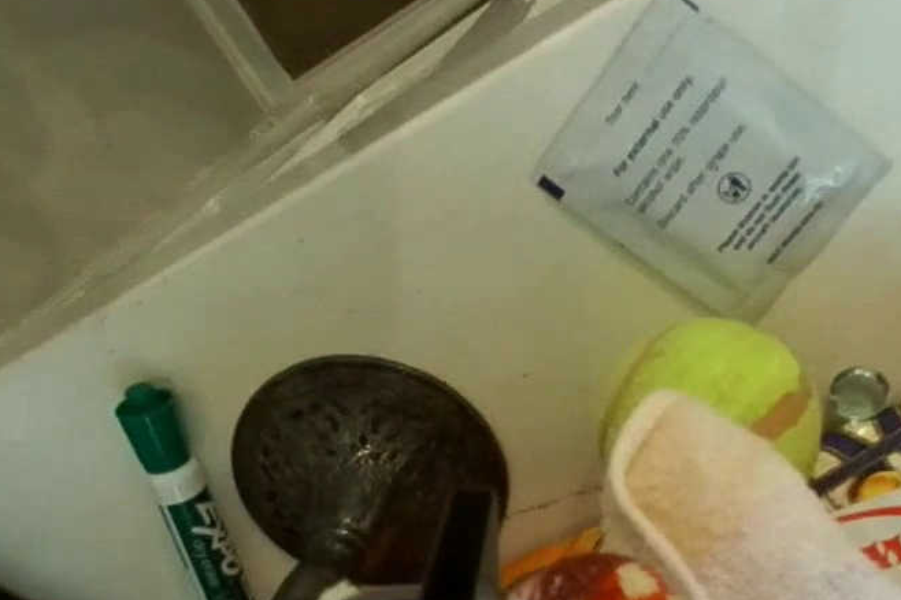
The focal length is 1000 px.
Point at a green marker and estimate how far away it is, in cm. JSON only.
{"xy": [180, 500], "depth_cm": 32.9}
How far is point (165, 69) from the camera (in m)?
0.933
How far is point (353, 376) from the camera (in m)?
0.316
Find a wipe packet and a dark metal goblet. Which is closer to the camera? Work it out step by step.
Wipe packet: pixel (716, 152), depth ≈ 27.6 cm
Dark metal goblet: pixel (364, 459), depth ≈ 31.7 cm
Depths: 27.6 < 31.7
Answer: wipe packet
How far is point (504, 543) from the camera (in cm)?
34.8
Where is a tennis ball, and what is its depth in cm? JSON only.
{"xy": [720, 370], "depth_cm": 25.4}
